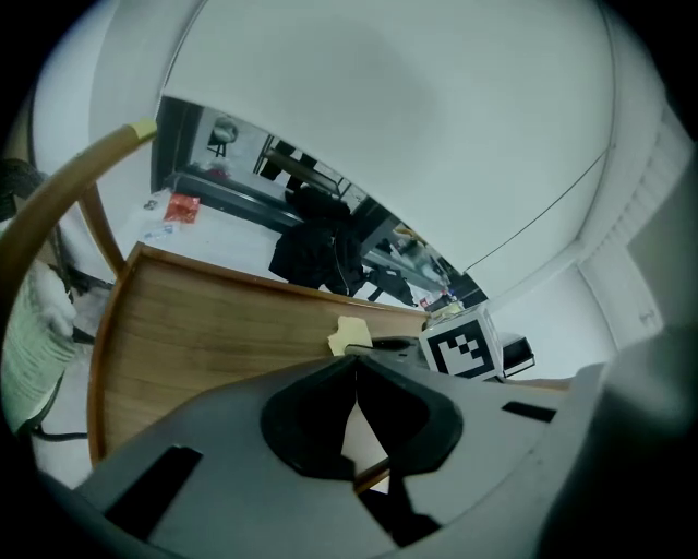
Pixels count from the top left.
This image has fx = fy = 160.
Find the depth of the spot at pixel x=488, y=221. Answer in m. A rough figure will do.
0.70m
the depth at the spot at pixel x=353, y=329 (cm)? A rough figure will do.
24cm
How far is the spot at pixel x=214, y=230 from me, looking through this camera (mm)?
476mm
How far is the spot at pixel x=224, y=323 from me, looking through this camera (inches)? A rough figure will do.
6in
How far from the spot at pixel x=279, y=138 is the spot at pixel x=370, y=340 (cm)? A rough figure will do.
52cm
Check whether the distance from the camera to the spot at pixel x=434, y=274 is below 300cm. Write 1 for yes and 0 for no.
1
